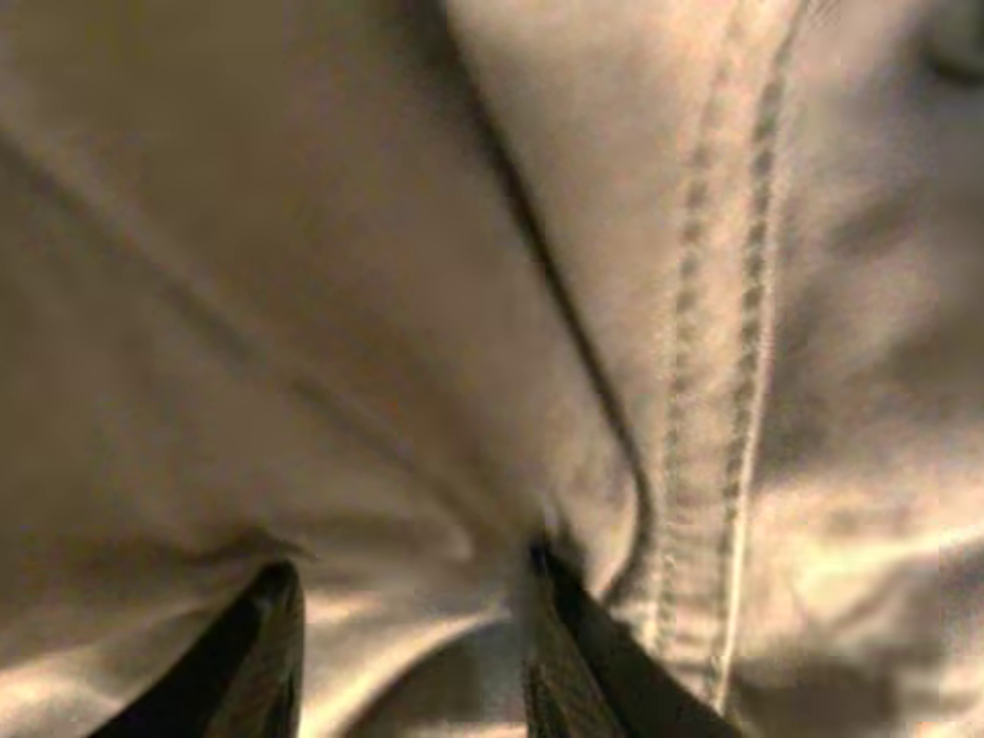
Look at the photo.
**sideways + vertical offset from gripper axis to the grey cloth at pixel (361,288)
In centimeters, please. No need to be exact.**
1 centimetre left; 5 centimetres up

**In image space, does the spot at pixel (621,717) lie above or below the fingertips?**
below

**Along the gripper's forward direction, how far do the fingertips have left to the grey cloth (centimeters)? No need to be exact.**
about 1 centimetre

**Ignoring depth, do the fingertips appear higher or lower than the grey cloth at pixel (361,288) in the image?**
lower

